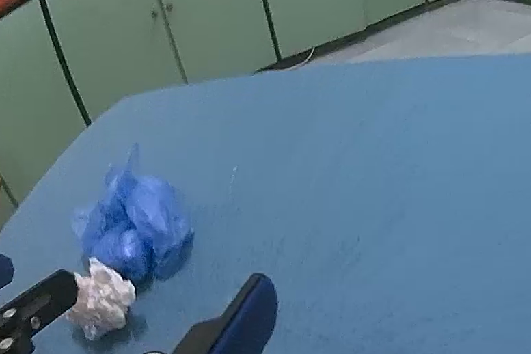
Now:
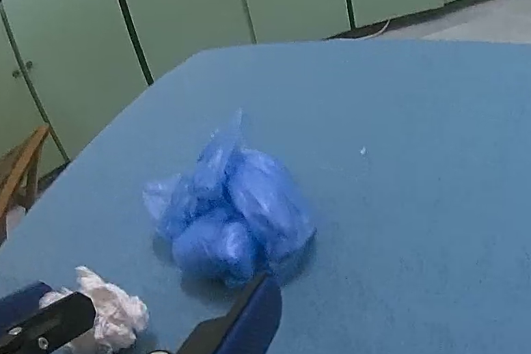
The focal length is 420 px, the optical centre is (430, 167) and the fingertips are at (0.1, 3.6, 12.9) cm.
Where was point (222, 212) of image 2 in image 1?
[122, 224]
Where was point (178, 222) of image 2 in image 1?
[93, 237]
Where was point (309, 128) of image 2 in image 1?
[199, 154]
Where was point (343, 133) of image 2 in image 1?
[224, 155]
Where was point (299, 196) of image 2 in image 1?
[181, 207]
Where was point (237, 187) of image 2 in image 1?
[130, 204]
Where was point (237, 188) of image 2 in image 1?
[130, 204]
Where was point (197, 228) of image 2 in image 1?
[105, 239]
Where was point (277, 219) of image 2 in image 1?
[158, 225]
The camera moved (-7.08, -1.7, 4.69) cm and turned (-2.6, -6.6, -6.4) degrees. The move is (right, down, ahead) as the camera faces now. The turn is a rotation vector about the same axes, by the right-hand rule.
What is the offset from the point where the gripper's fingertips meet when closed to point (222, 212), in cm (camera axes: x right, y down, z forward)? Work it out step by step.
Match in image 1: (122, 224)
Lens distortion: noticeable, but triangulation still works here
With the camera's turn undone = (122, 224) rotated by (2.6, 6.6, 6.4) degrees = (189, 172)
Parallax in y = 172 - 212 = -40 px
Pixels from centre = 172 - 167 = 5 px
Depth = (focal length * move down - pixels from centre * move ahead) / parallax = (420 * (-1.7) - 5 * 4.69) / (-40) = (-714 - 23.45) / (-40) = -737.45 / (-40) = 18.4 cm
Right of the camera ~ -10.0 cm
Down from the camera ~ 2.2 cm
From the fingertips = (right, down, depth) - fingertips = (-10.0, 2.2, 18.4) - (0.1, 3.6, 12.9) = (-10.1, -1.4, 5.5) cm
Is that point where the fingertips would close? no
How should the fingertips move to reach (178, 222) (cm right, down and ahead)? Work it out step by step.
Match in image 1: (93, 237)
Lens distortion: noticeable, but triangulation still works here
With the camera's turn undone = (93, 237) rotated by (2.6, 6.6, 6.4) degrees = (163, 181)
Parallax in y = 181 - 222 = -41 px
Pixels from centre = 181 - 167 = 14 px
Depth = (focal length * move down - pixels from centre * move ahead) / parallax = (420 * (-1.7) - 14 * 4.69) / (-41) = (-714 - 65.66) / (-41) = -779.66 / (-41) = 19.0 cm
Right of the camera ~ -13.2 cm
Down from the camera ~ 2.9 cm
From the fingertips = (right, down, depth) - fingertips = (-13.2, 2.9, 19.0) - (0.1, 3.6, 12.9) = (-13.3, -0.7, 6.1) cm
Is that point where the fingertips would close? no
